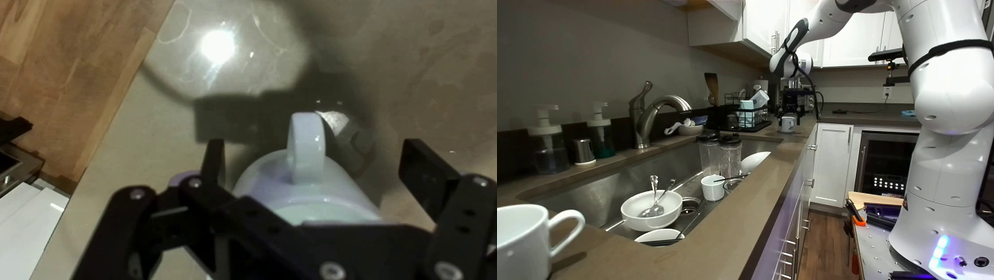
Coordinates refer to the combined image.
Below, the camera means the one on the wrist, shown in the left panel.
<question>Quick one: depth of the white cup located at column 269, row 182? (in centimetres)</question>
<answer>~15.7 centimetres.</answer>
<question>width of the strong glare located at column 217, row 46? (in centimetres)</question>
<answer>~2.0 centimetres.</answer>
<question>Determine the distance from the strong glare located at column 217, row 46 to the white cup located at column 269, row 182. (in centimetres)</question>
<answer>~7.9 centimetres.</answer>
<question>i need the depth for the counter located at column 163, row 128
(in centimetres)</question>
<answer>~19.7 centimetres.</answer>
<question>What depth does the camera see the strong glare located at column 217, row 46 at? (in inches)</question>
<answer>~7.1 inches.</answer>
